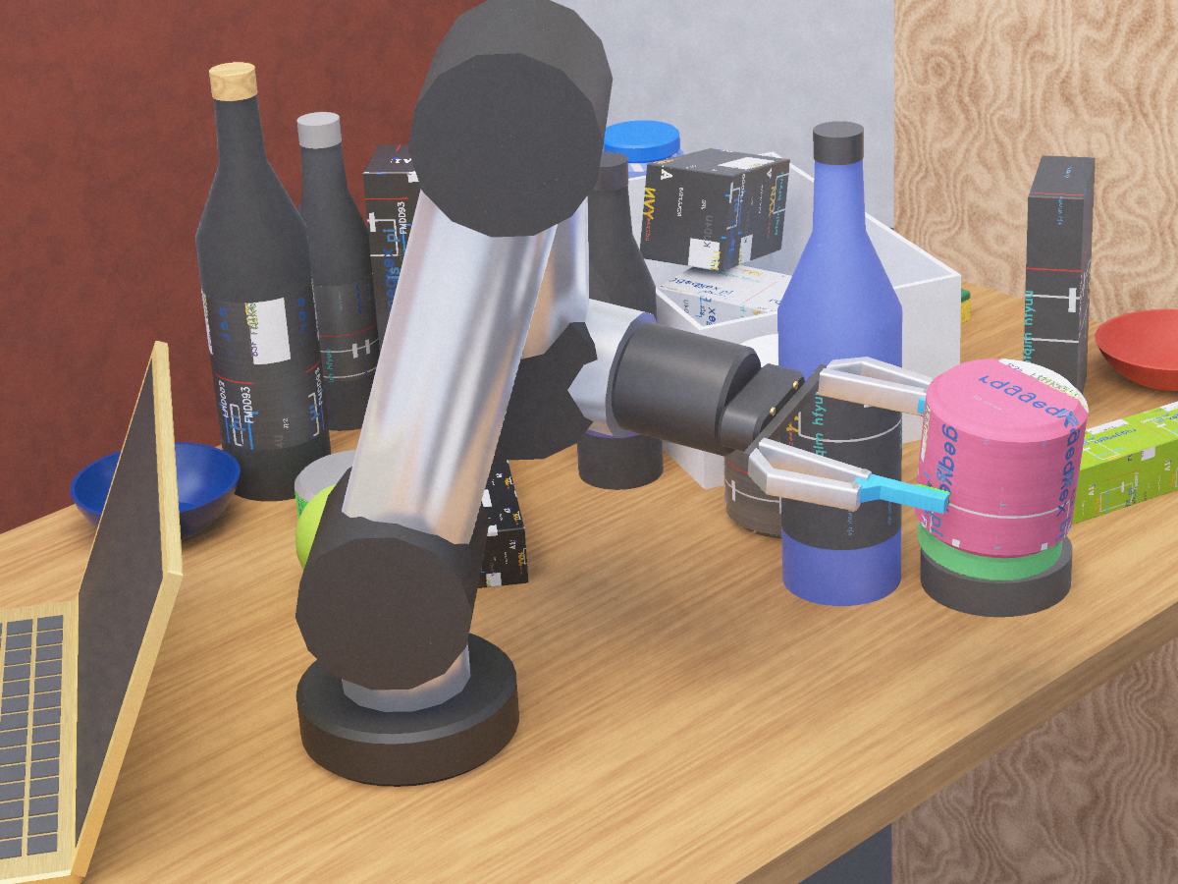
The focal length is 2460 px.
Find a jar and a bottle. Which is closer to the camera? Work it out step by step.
Jar: at (1000, 467), depth ≈ 129.1 cm
Bottle: at (259, 303), depth ≈ 165.3 cm
Comparison: 129.1 < 165.3
Closer: jar
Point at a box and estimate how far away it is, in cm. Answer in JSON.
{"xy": [1059, 266], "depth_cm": 170.9}
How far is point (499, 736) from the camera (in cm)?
140.2
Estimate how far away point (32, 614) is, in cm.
156.4
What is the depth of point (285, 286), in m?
1.656
